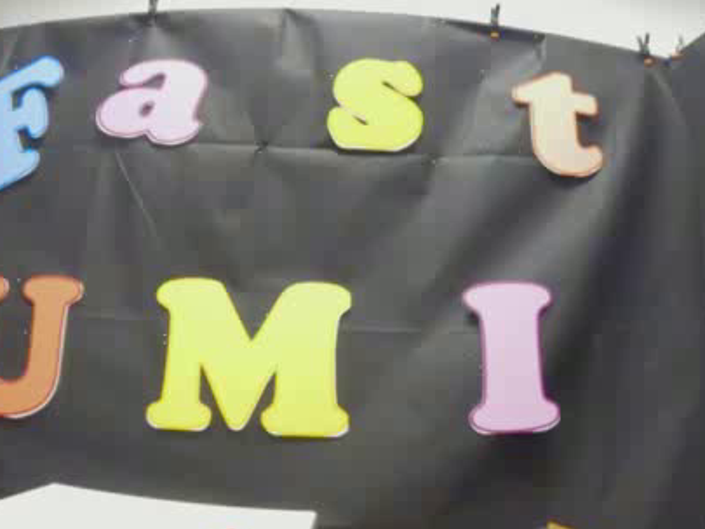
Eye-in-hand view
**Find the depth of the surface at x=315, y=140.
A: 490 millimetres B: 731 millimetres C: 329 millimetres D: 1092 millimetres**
D

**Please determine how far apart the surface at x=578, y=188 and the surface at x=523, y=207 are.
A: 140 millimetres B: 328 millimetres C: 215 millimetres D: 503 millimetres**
A

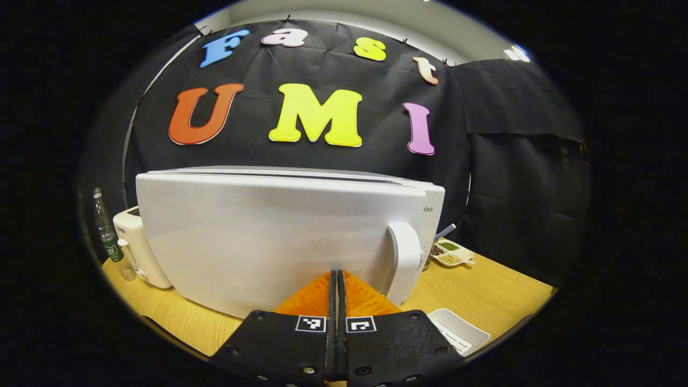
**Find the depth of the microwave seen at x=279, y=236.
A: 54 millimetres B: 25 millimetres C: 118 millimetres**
C

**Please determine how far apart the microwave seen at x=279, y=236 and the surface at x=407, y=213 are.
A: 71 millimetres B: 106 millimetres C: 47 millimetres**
B

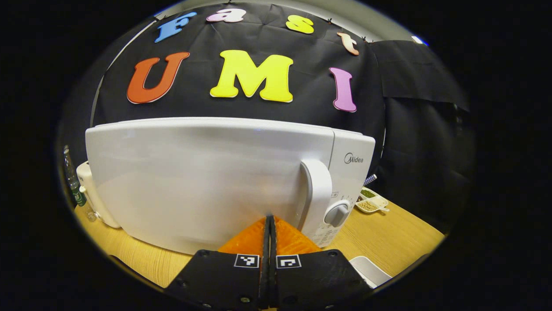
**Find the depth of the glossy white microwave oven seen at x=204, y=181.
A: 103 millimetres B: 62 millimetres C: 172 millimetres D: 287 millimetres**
A

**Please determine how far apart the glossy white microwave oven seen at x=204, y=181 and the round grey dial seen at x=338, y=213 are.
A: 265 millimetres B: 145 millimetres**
B

